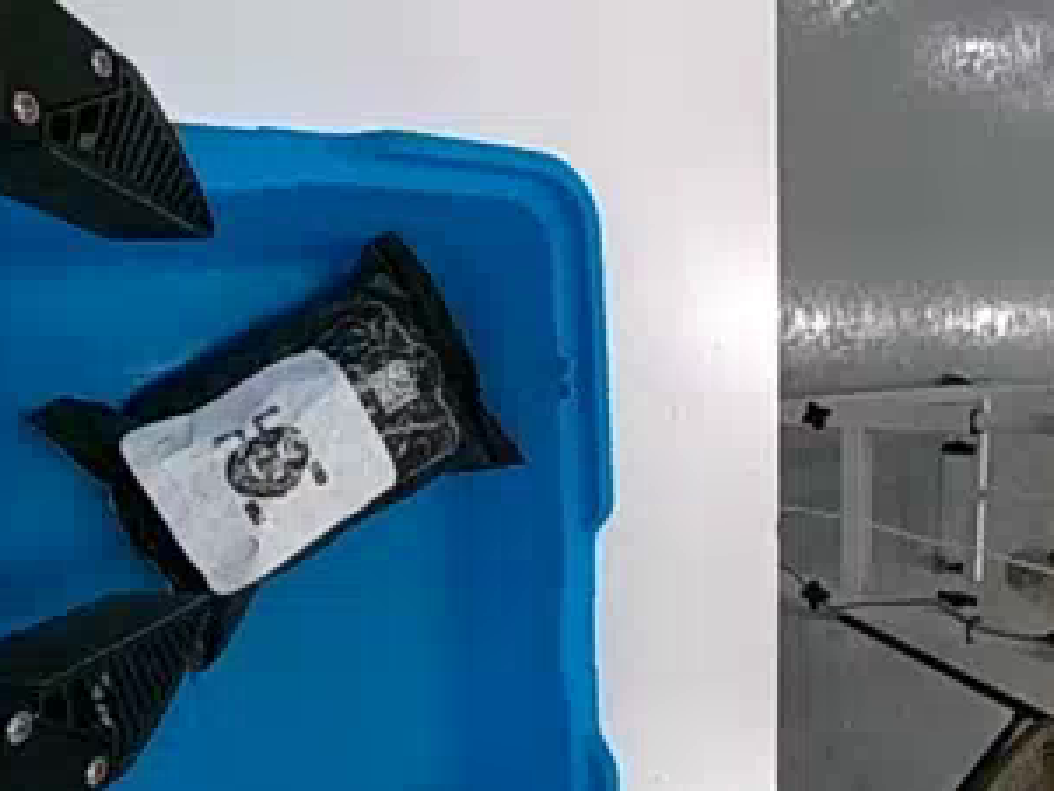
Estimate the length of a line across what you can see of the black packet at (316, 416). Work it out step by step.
Physical span ~ 11.8 cm
Edge pixels: (122, 515), (462, 343)
Span in the image = sqrt((462 - 122)**2 + (515 - 343)**2) = 381 px
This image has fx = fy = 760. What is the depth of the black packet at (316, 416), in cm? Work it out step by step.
Depth = focal length * physical span / span in the image = 760 * 11.8 / 381 = 23.5 cm
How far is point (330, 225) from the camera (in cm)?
23.5
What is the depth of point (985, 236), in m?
1.993
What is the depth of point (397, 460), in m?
0.239
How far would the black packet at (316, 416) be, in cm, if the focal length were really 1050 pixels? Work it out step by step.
Depth = focal length * physical span / span in the image = 1050 * 11.8 / 381 = 32.5 cm
